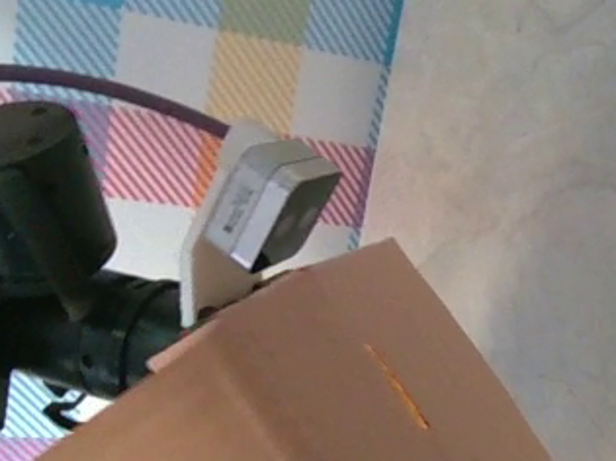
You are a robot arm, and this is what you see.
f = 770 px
the spot at (409, 120) z distance from camera: 70.3cm
the spot at (77, 317) distance from viewpoint: 32.6cm
camera distance the spot at (112, 184) minus the spot at (468, 57): 16.3cm
distance the spot at (294, 86) to the spot at (468, 57): 23.6cm
depth reading for the spot at (294, 86): 79.9cm
